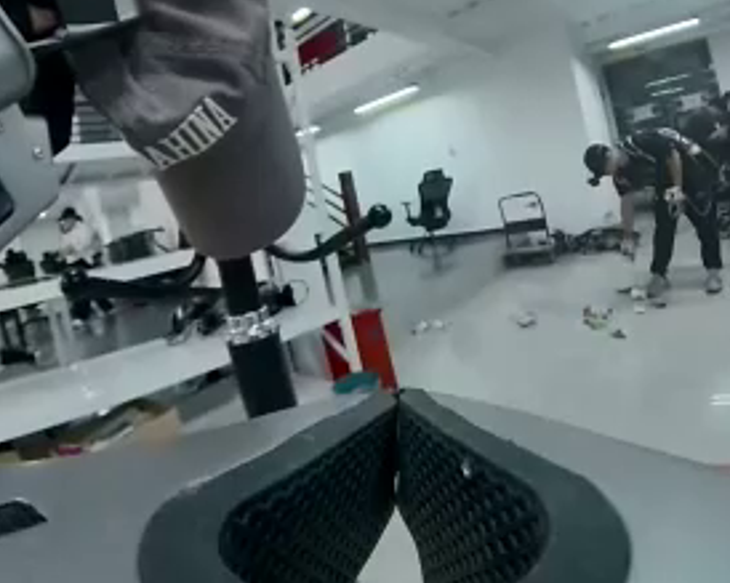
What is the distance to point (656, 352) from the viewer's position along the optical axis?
6.188ft

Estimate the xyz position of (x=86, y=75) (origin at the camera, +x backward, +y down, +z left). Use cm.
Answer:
(-18.8, -11.7, 16.7)

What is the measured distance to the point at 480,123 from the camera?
436.4 cm

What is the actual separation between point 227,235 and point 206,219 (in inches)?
0.84

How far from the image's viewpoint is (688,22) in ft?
10.41

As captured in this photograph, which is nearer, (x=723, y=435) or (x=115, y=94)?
(x=115, y=94)

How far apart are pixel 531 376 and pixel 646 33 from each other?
449.8 centimetres

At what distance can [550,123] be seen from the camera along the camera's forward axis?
3945 millimetres

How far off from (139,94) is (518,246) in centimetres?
460.8

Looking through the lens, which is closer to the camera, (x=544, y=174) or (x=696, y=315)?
(x=696, y=315)

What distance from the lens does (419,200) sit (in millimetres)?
5138

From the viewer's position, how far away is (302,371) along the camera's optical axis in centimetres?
239.4

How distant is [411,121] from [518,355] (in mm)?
3555

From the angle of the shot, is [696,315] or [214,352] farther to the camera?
[696,315]

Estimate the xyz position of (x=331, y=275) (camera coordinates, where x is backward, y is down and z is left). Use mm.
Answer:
(-1924, -73, 159)

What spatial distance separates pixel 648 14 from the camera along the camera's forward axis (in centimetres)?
335.2

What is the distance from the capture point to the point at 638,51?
12.089 feet

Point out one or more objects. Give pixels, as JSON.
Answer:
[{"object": "cap", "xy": [187, 70]}]
